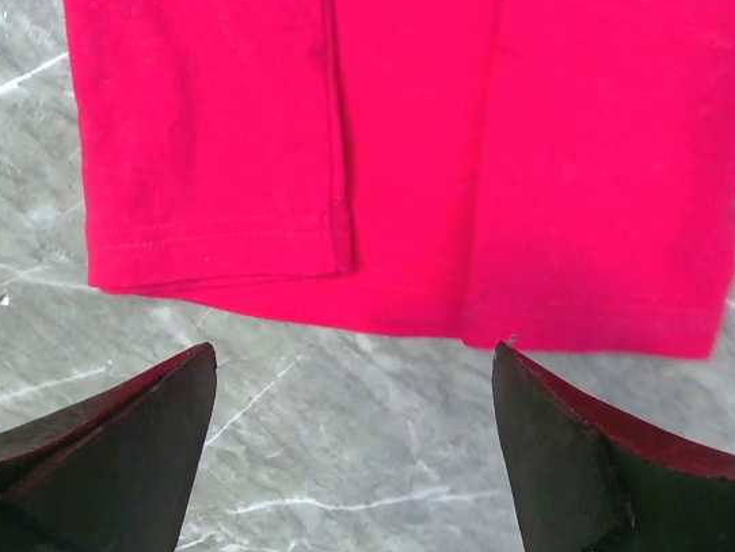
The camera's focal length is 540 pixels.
> The spot at (631,327) or the spot at (315,533), which one's closer?
The spot at (631,327) is closer.
> distance from camera to the spot at (726,369)?
About 8.3 inches.
> So is the spot at (419,346) further from the camera than 5 inches, would you say? True or false?
true
